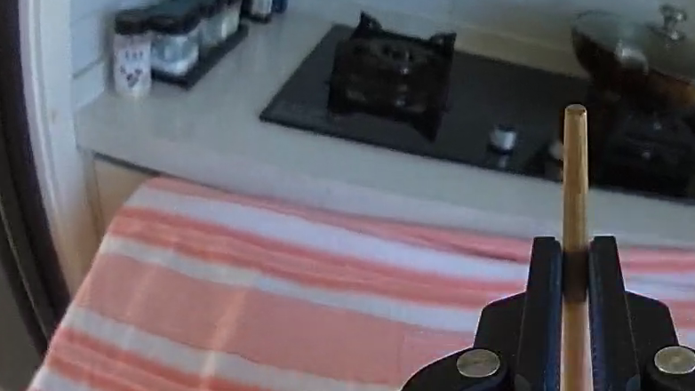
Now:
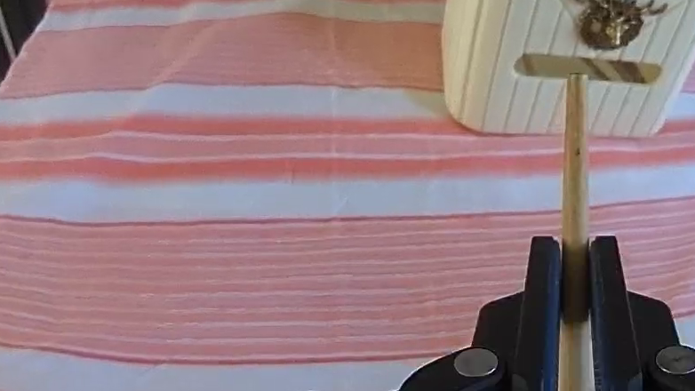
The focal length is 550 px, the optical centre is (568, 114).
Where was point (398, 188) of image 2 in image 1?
out of view
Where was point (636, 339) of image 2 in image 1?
on the gripper
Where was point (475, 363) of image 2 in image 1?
on the gripper
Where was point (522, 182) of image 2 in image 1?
out of view
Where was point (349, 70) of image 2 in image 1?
out of view
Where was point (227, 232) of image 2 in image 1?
out of view
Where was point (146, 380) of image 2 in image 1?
out of view
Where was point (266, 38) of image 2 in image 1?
out of view
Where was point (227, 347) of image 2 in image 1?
out of view
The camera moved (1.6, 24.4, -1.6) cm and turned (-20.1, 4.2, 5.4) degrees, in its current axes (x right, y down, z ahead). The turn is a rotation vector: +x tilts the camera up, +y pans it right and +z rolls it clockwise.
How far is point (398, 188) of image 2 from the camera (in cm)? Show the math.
Match in image 1: out of view, so can't triangulate
Depth ≈ 30.1 cm
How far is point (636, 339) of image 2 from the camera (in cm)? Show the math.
Match in image 1: it moves with the camera, so can't triangulate
Depth ≈ 8.3 cm
